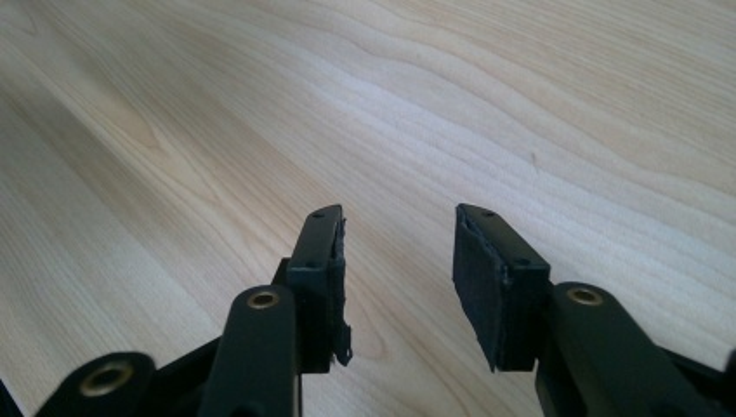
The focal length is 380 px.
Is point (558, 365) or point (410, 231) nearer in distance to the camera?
point (558, 365)

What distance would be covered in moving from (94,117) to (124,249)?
0.087 meters

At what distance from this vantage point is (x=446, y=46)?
0.619ft

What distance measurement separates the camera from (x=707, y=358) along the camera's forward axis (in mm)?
129

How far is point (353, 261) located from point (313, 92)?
90 mm

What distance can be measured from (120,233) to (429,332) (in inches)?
6.02

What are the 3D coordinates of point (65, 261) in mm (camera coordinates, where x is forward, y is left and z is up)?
(183, 147, -26)

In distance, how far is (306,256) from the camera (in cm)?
7.7

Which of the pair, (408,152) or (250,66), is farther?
(250,66)

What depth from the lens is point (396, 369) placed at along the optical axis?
0.142 metres

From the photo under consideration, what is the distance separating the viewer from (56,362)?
0.543ft

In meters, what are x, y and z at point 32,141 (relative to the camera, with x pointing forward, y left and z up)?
(0.213, 0.191, 0.038)

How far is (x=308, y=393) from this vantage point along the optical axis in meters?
0.144

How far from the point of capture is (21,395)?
16.3cm

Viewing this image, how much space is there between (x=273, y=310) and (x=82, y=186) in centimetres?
18.9

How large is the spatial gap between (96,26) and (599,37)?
0.291 meters

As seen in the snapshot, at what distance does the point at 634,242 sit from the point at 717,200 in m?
0.036

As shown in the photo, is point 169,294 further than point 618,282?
Yes

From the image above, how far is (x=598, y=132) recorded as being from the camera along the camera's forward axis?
161mm

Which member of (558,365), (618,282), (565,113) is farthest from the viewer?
(565,113)

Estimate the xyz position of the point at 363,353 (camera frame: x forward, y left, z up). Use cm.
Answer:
(14.6, 0.1, -5.6)

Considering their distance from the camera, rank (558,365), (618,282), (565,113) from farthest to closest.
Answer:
(565,113)
(618,282)
(558,365)

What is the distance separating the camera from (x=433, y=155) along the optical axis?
0.169m
